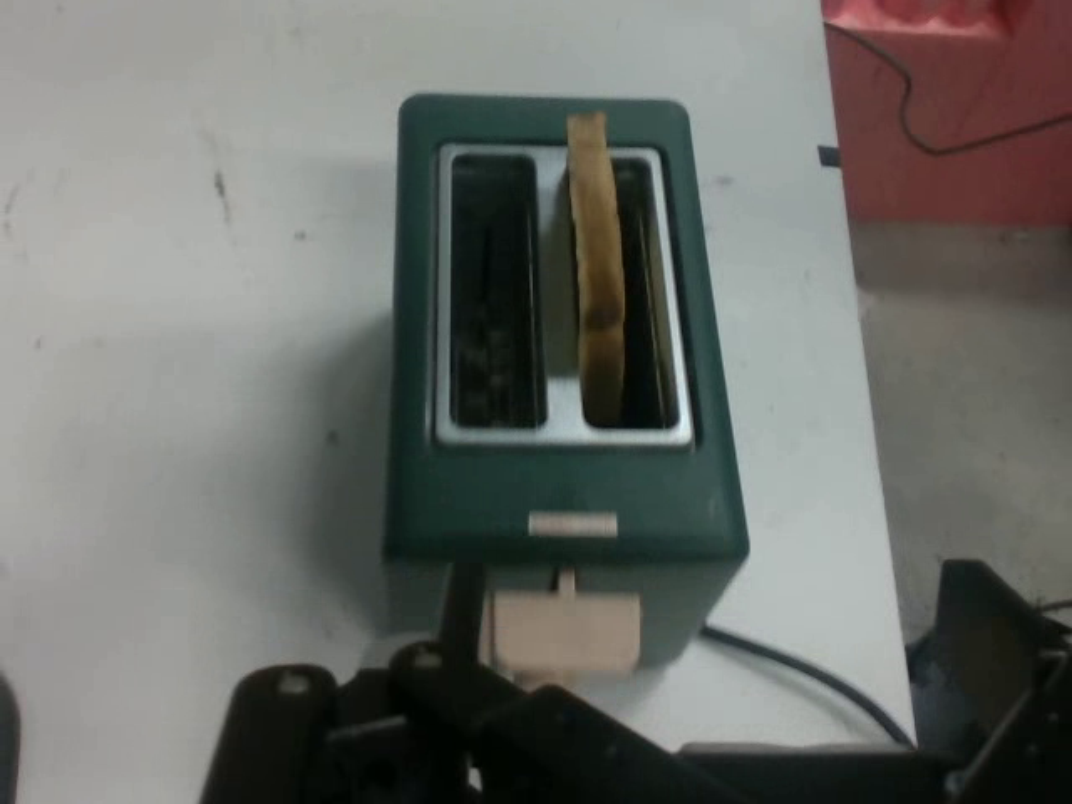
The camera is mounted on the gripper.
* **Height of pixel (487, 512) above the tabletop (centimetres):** 16
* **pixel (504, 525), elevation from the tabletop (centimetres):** 16
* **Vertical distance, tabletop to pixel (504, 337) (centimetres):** 8
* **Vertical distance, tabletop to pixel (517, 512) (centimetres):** 16
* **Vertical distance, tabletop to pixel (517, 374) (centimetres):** 8
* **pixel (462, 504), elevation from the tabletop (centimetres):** 16
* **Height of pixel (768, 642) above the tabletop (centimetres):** 0
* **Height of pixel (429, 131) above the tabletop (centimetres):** 16
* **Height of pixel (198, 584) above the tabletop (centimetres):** 0
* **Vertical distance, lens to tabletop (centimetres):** 47
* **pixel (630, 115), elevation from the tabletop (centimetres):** 16
